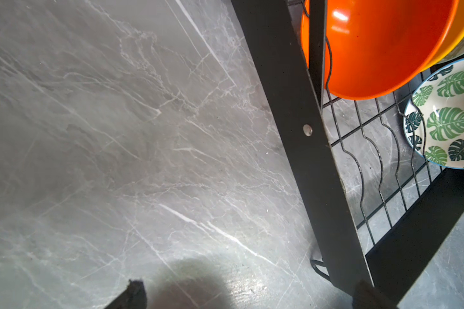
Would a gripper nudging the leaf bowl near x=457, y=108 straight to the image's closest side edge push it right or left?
right
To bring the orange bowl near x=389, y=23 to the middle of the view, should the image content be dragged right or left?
left
